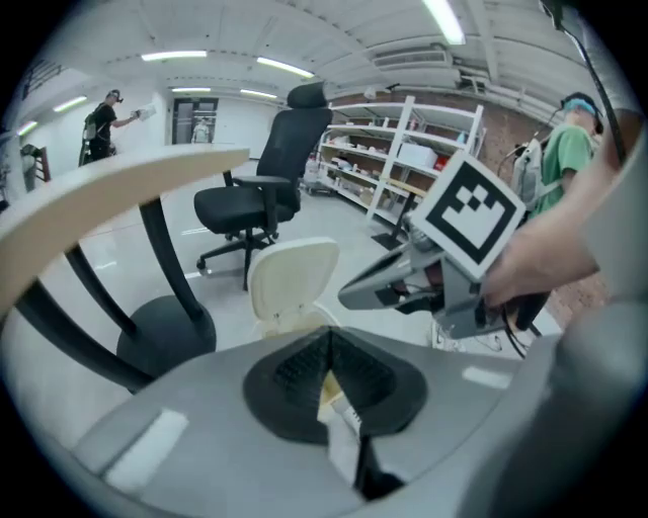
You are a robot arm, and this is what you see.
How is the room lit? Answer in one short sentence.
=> The room is brightly lit by long, white ceiling lights.
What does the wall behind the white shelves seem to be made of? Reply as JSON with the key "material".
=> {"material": "brick"}
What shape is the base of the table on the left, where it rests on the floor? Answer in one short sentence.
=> The table's base is a round, flat disc.
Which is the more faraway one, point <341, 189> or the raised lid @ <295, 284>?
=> point <341, 189>
